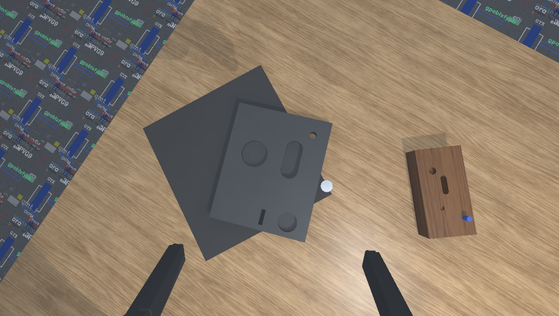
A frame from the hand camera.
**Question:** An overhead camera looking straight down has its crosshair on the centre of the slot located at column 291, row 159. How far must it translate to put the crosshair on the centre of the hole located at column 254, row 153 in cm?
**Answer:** 6.3

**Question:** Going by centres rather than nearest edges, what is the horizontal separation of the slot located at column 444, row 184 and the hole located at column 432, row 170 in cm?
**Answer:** 2.7

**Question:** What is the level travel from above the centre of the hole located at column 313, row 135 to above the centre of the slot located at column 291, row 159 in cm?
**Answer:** 5.4

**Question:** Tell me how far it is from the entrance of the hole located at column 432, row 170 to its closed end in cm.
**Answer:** 0.8

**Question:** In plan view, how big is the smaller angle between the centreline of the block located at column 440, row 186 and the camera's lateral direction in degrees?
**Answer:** 84

